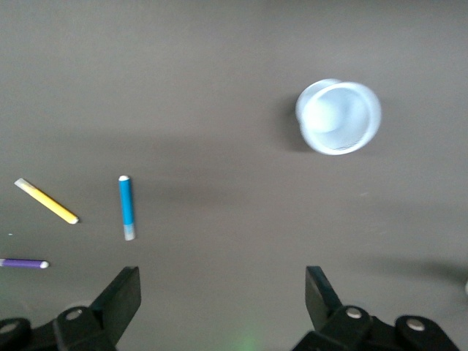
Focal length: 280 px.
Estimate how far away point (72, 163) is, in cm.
51.5
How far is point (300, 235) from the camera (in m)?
0.52
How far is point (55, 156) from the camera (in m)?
0.51
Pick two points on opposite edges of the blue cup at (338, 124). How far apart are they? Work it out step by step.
True size ≈ 9.3 cm
Opposite edges: (338, 80), (338, 154)
Size in the image = 154 - 80 = 74 px
